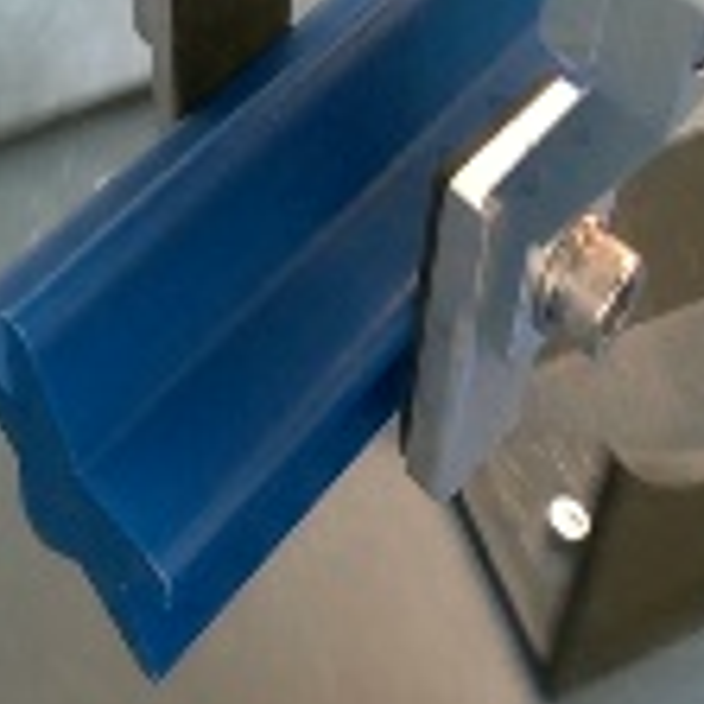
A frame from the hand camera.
- Where along the depth axis is the spot at <409, 656>, counting from the camera, in centimeters?
- Roughly 26.9 centimeters.
- Which lies at a shorter distance from the camera: the spot at <504, 650> or the spot at <15, 345>?
- The spot at <15, 345>.
- Compute the depth of the spot at <15, 643> in camera coordinates. I need it in centimeters.
- Roughly 26.3 centimeters.
- From the camera's point of view, is the spot at <656, 212> or the spot at <523, 250> farther away?
- The spot at <656, 212>.
